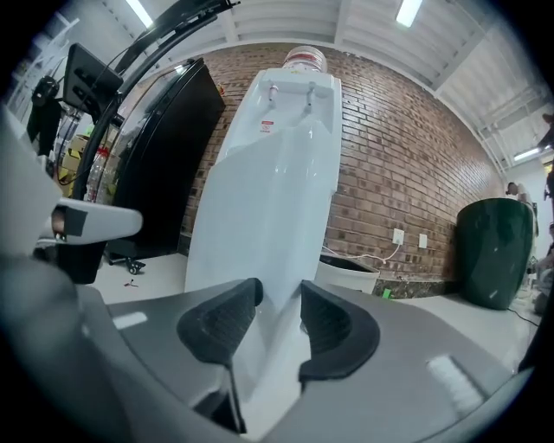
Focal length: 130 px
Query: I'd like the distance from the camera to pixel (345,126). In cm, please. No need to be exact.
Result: 68 cm.
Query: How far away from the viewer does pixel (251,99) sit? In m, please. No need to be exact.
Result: 0.31 m.
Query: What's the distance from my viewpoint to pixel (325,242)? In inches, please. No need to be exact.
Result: 25 in.
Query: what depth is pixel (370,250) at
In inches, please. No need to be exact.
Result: 24 in.
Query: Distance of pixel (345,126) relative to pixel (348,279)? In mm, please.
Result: 874 mm.
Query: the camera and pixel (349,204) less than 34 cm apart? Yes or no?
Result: No.
